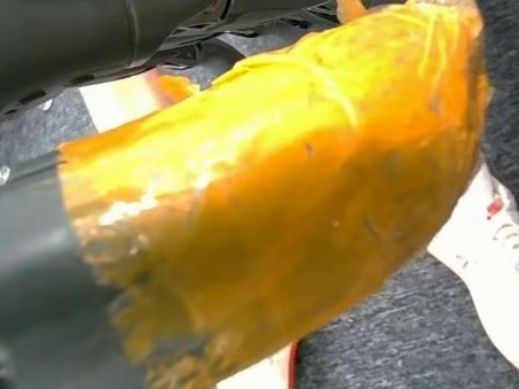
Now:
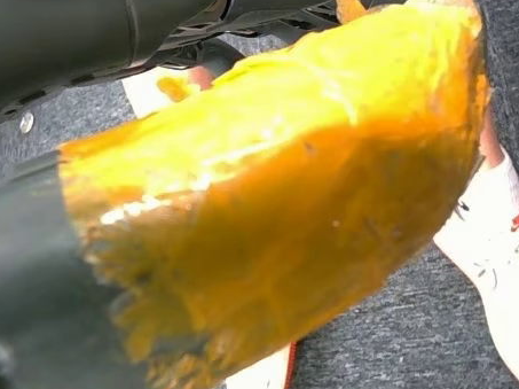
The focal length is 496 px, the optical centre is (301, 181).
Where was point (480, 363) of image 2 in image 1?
[477, 356]
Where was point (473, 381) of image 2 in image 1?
[473, 375]
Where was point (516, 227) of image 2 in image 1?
[491, 215]
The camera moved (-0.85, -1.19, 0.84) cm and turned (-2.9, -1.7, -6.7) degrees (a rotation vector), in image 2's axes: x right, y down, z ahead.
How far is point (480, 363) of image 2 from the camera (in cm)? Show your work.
Match in image 1: (477, 356)
Lens distortion: small
With the camera's turn undone = (477, 356) rotated by (2.9, 1.7, 6.7) degrees = (470, 350)
Shift in y = 350 - 363 = -13 px
Pixels from centre = 350 - 181 = 169 px
Depth = (focal length × move down - pixels from centre × move ahead) / shift = (496 × (-1.19) - 169 × 0.84) / (-13) = (-590.24 - 141.96) / (-13) = -732.2 / (-13) = 56.3 cm
